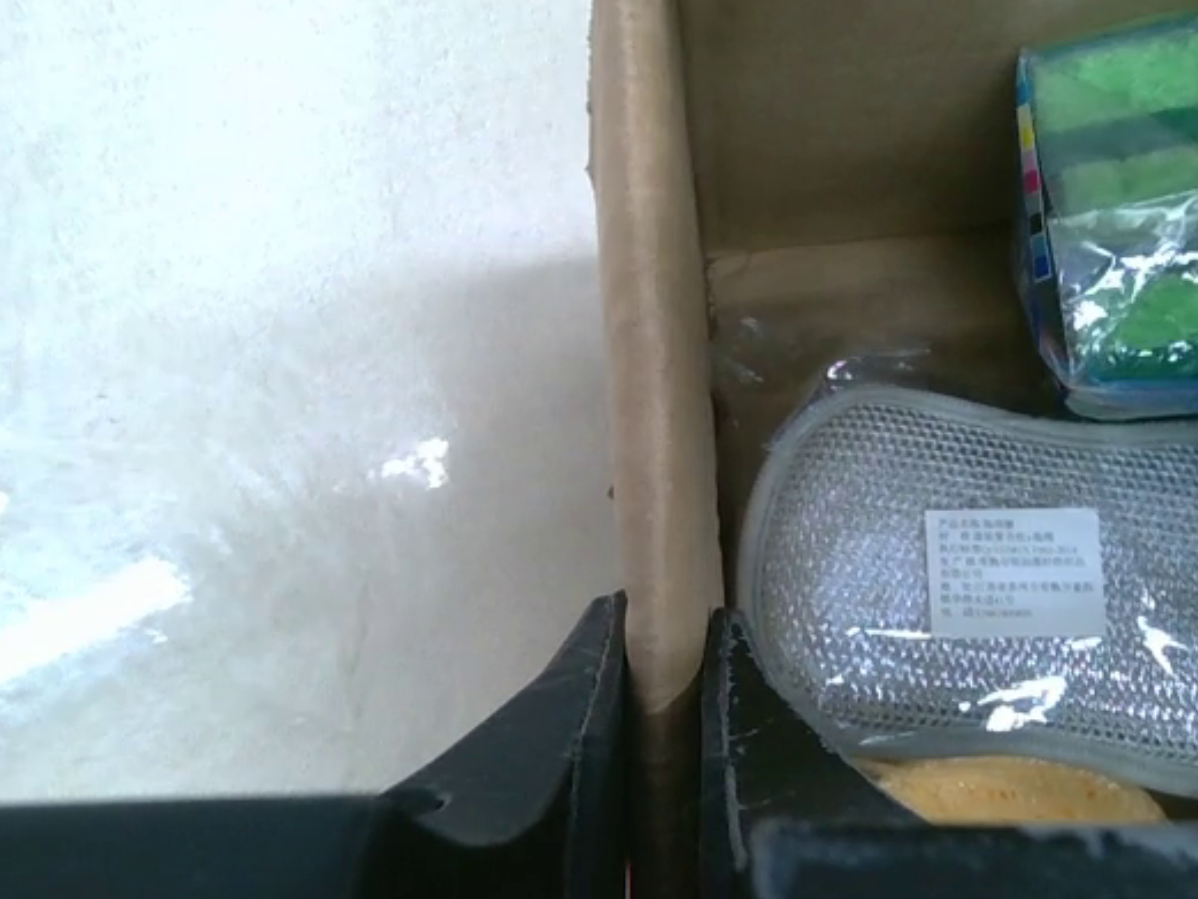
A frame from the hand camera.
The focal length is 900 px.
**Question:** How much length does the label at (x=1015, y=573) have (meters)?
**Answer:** 0.042 m.

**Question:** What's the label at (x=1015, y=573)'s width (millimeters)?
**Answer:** 29 mm.

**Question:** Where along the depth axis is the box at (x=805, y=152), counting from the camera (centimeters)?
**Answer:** 19.8 cm.

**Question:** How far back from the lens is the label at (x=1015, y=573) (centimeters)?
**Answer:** 21.3 cm.

